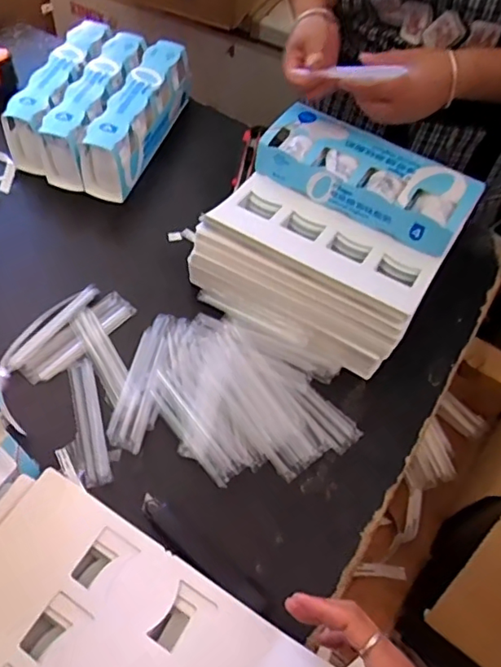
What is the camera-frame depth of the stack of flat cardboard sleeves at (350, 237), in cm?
71.9
